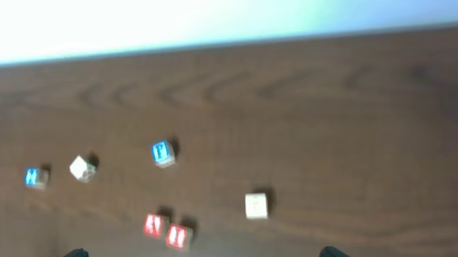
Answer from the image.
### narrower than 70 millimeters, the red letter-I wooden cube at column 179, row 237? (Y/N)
Y

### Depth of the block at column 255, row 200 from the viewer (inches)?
17.7 inches, roughly.

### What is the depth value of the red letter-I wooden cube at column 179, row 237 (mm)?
The depth is 469 millimeters.

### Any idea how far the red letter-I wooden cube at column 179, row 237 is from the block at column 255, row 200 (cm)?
Looks like 13.4 centimeters.

